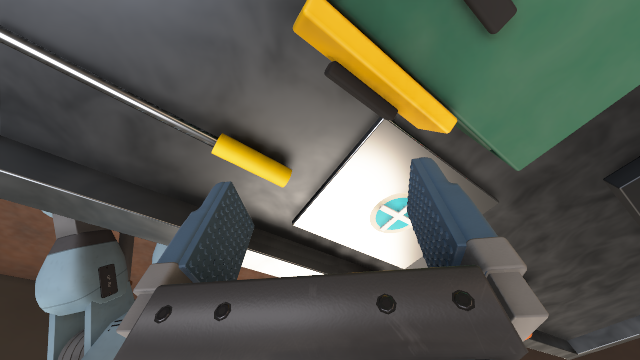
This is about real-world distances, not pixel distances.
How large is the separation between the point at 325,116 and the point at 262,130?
0.058 meters

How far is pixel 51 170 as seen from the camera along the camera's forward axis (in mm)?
194

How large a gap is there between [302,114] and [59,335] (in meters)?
0.910

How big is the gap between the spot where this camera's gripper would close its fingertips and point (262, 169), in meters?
0.095

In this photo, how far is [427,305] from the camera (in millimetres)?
54

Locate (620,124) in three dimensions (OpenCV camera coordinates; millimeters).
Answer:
(309, -57, 235)

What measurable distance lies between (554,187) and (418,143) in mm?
209

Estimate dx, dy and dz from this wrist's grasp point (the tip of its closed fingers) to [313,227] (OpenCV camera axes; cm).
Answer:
(-0.9, 4.8, 14.6)

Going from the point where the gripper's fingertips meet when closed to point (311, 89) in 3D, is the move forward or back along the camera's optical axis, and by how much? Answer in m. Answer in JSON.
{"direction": "forward", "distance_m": 0.058}

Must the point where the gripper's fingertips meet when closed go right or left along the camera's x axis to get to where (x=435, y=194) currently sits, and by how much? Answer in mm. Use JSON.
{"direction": "right", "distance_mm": 45}

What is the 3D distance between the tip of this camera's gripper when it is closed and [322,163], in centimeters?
10.5

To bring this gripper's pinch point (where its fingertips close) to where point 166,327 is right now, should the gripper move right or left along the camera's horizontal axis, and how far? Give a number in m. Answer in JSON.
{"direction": "left", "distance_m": 0.042}

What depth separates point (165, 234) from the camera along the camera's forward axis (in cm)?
22.8

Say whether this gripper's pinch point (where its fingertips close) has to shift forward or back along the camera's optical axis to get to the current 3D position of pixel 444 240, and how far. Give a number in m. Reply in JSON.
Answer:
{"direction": "back", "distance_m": 0.049}

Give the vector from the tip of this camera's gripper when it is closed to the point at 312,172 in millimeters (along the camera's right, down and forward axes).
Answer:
(-9, -17, 107)

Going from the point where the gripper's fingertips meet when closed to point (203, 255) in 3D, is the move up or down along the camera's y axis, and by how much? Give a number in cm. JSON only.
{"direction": "down", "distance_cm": 2.2}

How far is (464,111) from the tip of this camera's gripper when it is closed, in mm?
97

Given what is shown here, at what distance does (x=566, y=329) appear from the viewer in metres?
0.603

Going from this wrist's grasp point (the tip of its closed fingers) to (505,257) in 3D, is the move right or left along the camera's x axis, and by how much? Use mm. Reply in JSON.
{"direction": "right", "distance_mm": 51}

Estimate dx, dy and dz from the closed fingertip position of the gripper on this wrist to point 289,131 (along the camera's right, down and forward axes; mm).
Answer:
(-30, -54, 78)
